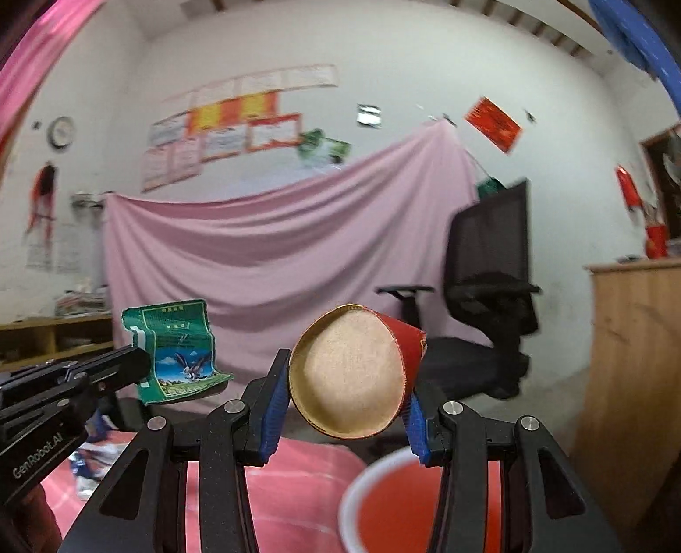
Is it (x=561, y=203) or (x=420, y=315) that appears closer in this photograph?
(x=420, y=315)

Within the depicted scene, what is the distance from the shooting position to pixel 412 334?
94mm

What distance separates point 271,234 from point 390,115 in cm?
86.3

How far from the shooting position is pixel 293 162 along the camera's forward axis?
3.836 feet

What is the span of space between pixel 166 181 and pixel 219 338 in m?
0.876

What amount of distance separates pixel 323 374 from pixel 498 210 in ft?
2.749

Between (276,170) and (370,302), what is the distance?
736mm

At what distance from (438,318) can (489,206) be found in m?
0.509

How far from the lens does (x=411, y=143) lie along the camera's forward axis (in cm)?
116.5

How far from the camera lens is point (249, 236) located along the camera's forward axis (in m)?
1.083

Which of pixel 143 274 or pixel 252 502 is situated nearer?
pixel 252 502

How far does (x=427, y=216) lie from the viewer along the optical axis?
1.111 metres

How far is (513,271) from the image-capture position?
617mm

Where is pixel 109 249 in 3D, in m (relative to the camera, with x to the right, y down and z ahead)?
(-1.164, -0.148, 0.981)

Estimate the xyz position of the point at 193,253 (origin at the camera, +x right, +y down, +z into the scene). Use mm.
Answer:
(-653, -107, 1074)

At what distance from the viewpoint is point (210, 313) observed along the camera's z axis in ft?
3.394

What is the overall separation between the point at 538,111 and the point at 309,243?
188.5 centimetres

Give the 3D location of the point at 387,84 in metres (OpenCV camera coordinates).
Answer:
(0.264, -1.085, 1.219)

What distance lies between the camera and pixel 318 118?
3.902 ft

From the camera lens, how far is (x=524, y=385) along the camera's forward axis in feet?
3.731

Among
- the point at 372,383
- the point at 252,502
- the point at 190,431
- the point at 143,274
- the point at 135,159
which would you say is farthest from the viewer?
the point at 135,159

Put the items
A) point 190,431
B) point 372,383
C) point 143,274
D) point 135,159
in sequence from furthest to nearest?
point 135,159 → point 143,274 → point 372,383 → point 190,431
